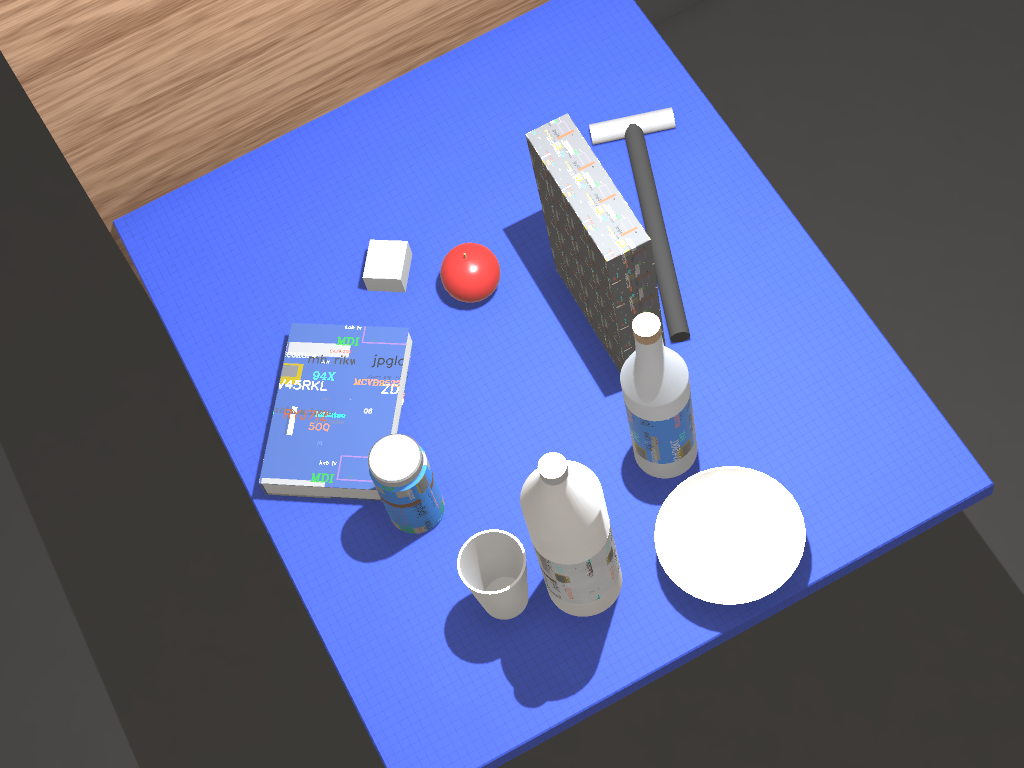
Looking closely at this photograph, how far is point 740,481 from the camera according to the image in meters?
2.195

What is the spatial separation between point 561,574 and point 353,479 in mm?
325

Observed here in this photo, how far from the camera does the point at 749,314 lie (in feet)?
7.653

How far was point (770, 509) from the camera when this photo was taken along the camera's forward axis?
2187 mm

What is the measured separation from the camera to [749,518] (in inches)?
86.59

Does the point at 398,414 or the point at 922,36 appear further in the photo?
the point at 922,36

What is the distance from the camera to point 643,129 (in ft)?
8.083

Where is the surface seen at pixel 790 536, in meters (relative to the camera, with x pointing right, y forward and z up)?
(0.318, 2.162, -0.174)

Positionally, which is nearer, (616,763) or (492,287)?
(492,287)

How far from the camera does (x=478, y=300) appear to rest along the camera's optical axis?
2.369 metres

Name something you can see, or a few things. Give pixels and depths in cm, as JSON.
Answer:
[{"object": "jar", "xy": [406, 483], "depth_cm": 213.9}, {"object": "box", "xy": [593, 236], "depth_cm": 206.8}]

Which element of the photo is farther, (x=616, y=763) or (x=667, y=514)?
(x=616, y=763)

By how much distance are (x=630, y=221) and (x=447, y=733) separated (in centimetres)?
61.0

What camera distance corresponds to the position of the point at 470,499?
226.7 cm

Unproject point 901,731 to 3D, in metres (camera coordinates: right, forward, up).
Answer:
(0.558, 2.713, -0.498)

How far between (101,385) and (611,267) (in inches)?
54.16

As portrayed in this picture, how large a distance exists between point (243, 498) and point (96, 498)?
0.811 ft

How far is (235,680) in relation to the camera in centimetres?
289.3
